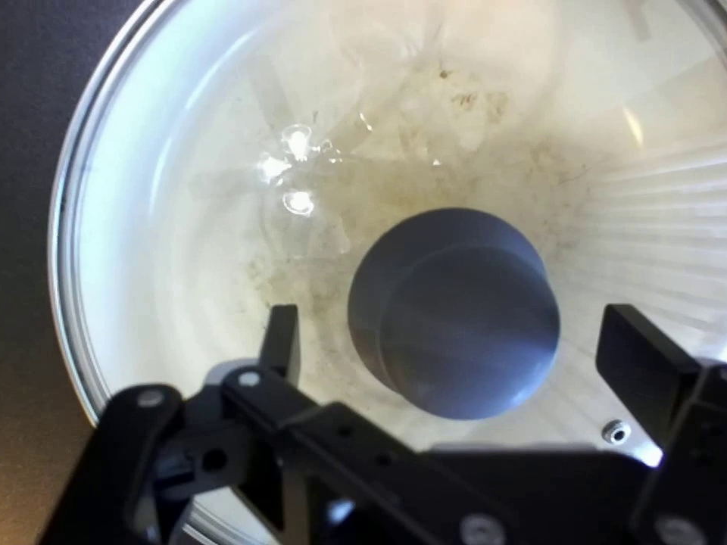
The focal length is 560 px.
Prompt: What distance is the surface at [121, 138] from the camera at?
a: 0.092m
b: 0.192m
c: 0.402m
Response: b

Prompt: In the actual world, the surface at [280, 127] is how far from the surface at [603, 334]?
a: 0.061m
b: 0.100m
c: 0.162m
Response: c

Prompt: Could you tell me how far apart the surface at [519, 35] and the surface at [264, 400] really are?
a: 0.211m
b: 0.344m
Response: a

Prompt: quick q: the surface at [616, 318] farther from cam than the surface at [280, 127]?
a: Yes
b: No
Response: b

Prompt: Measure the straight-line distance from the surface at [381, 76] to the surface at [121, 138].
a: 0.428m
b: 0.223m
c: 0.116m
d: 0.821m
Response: c

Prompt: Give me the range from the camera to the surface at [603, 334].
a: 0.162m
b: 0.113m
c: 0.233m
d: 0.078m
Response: a

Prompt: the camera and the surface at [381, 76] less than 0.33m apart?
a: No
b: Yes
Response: b

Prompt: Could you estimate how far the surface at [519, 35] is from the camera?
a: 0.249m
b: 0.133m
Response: a

